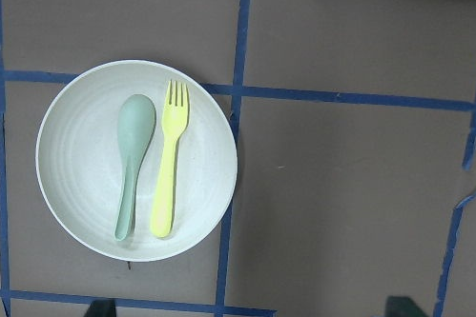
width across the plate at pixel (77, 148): 19 cm
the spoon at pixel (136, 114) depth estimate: 44 cm
